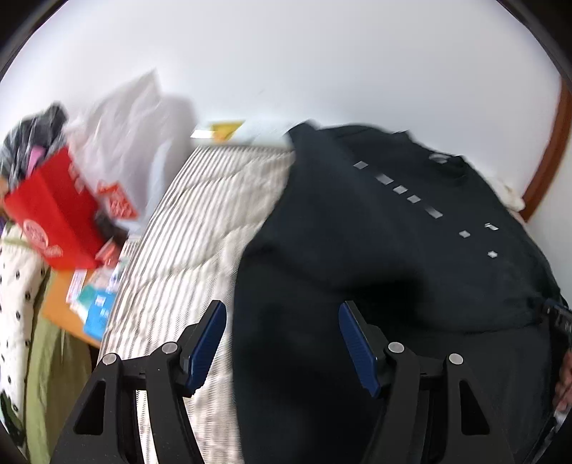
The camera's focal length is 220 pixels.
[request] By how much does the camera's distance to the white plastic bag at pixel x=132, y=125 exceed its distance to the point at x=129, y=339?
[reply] Approx. 0.105 meters.
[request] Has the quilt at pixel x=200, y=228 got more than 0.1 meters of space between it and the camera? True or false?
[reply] True.
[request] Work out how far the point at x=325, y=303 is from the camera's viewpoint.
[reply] Approx. 0.166 meters.
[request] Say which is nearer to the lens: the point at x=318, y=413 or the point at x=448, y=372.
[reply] The point at x=448, y=372.
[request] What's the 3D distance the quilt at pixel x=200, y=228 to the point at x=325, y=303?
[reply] Approx. 0.145 meters.
